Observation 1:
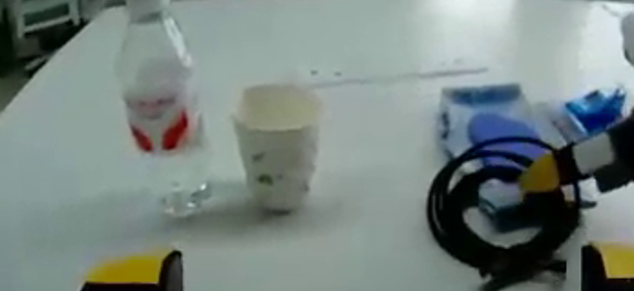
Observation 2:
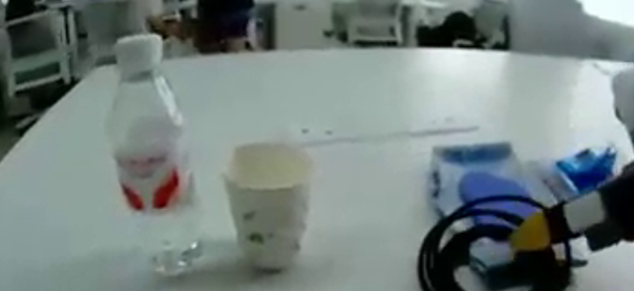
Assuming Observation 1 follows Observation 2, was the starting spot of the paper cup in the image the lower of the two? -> yes
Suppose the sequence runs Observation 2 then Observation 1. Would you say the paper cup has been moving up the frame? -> yes
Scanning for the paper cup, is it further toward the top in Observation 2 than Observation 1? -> no
